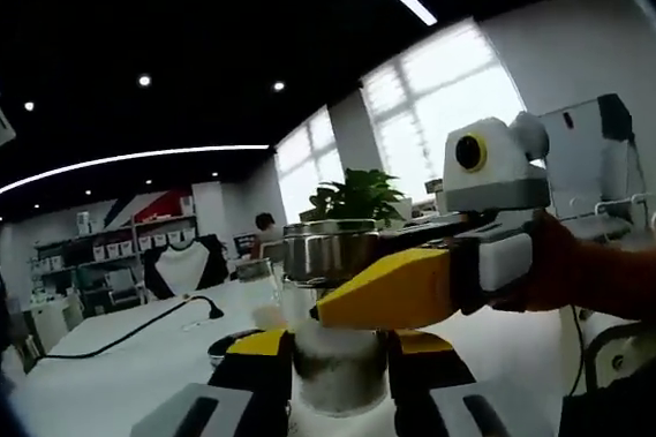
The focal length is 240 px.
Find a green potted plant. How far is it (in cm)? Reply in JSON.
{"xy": [366, 196], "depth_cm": 93.9}
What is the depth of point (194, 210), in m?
4.44
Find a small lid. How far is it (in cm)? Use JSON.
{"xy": [348, 225], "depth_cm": 9.6}
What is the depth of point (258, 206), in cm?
515.3
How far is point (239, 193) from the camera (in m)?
5.28
